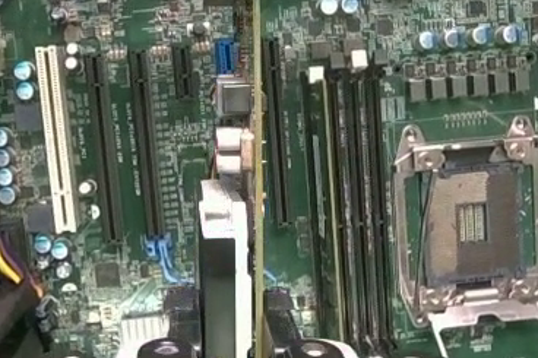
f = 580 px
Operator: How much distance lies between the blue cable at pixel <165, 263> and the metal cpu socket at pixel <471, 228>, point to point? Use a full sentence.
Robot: The metal cpu socket at pixel <471, 228> lies at a distance from the blue cable at pixel <165, 263> of about 6.0 in.
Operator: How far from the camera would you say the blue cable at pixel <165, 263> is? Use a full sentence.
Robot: The blue cable at pixel <165, 263> lies at roughly 10.8 in from the camera.
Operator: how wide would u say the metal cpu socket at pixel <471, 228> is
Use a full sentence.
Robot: To grasp the metal cpu socket at pixel <471, 228>, the gripper must open about 1.9 in.
